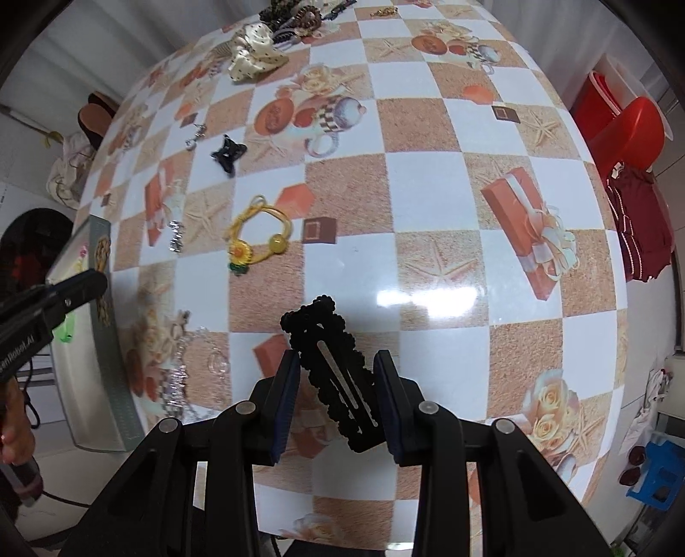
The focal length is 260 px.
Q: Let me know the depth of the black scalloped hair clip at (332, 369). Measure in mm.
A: 121 mm
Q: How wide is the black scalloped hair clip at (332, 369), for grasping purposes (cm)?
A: 2.6 cm
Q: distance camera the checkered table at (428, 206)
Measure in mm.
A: 170 mm
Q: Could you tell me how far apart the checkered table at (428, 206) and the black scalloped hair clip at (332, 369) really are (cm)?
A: 12.7 cm
